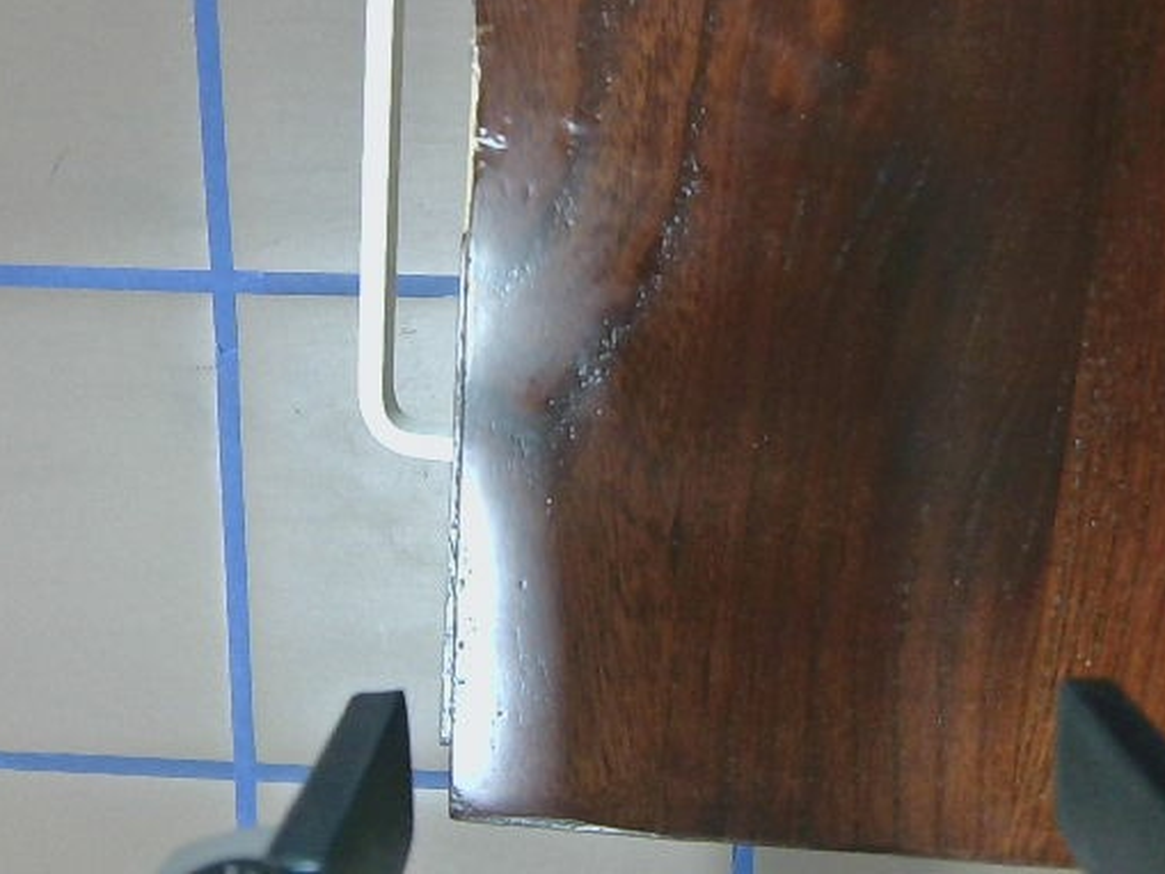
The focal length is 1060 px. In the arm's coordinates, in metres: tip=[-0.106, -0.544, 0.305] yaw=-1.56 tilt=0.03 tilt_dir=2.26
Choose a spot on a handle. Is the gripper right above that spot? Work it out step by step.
Handle: at (390, 165)
Spot straight below the gripper: (705, 510)
Offset right in the picture ~ -0.086 m
Offset up in the picture ~ 0.086 m
Picture right, in the arm's axes = (cos(yaw), sin(yaw)) = (cos(-1.56), sin(-1.56)) = (0.011, -1.000)
Picture up, in the arm's axes = (-sin(yaw), cos(yaw)) = (1.000, 0.011)
Move = offset right * picture right + offset up * picture up = -0.086 * (0.011, -1.000) + 0.086 * (1.000, 0.011) = (0.085, 0.087) m
Goal = tip + move = (-0.106, -0.544) + (0.085, 0.087) = (-0.021, -0.457) m
Distance to move = sqrt(0.085**2 + 0.087**2) = 0.122 m
Lined up (within 0.02 m)? 0.122 >= 0.02, so no
